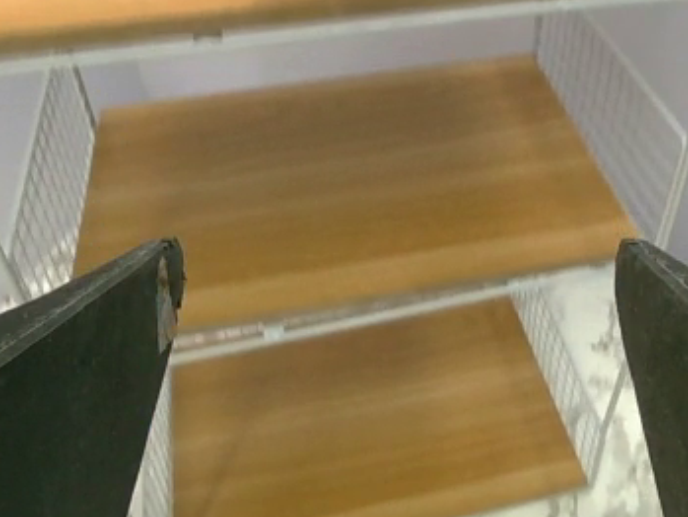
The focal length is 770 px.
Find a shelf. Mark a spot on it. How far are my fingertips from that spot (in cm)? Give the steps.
Where the fingertips would meet: at (395, 259), depth ~ 14.9 cm
Shelf: at (286, 192), depth ~ 43.4 cm
Ahead = object depth - fingertip depth = 43.4 - 14.9 = 28.5 cm
Right of the fingertips ~ -7.4 cm
Down from the fingertips ~ -0.1 cm
Total distance = sqrt(ahead**2 + right**2 + down**2) = sqrt(28.5**2 + (-7.4)**2 + (-0.1)**2) = 29.4 cm
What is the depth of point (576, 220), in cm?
41.6
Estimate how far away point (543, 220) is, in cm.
41.6
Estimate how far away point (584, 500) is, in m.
0.56
